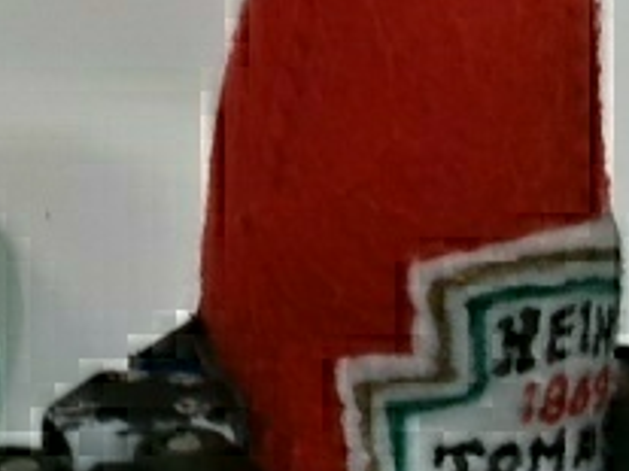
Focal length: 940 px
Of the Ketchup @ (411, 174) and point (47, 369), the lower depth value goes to the Ketchup @ (411, 174).
